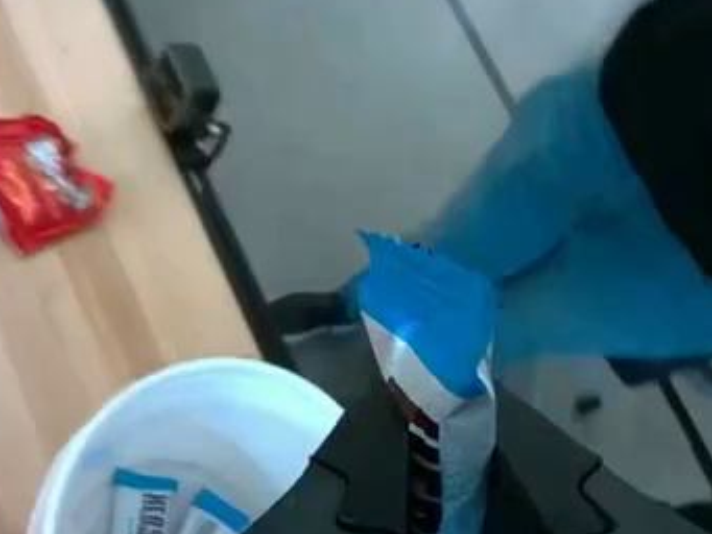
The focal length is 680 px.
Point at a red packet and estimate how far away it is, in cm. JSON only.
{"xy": [51, 197], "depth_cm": 39.5}
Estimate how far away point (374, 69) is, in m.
2.034
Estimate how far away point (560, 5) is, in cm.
290.7
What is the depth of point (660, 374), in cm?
119.9
